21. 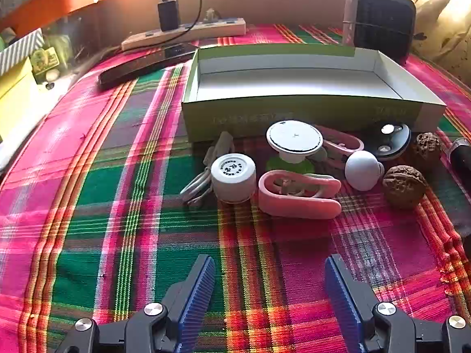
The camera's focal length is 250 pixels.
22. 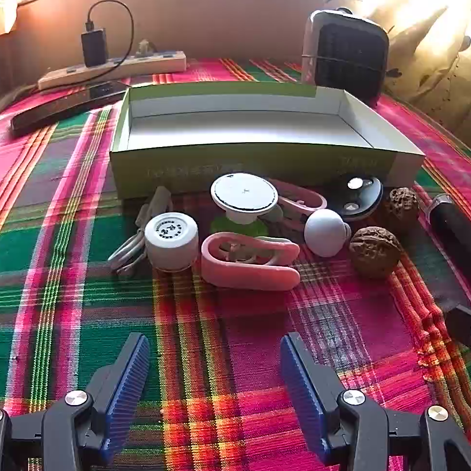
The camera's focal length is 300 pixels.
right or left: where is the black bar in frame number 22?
Left.
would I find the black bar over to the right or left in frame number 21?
Left.
